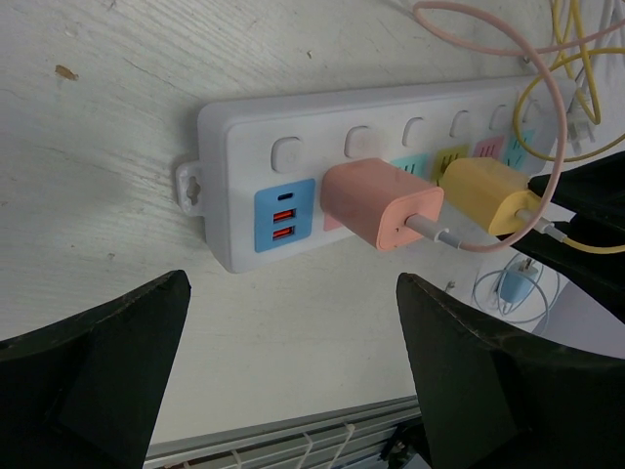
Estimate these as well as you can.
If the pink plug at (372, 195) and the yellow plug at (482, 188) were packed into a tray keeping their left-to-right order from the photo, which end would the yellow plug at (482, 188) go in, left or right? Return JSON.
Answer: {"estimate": "right"}
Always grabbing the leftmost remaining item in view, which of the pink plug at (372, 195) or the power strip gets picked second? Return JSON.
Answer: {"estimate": "the pink plug"}
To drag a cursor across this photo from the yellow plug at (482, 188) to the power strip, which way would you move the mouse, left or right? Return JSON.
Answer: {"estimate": "left"}
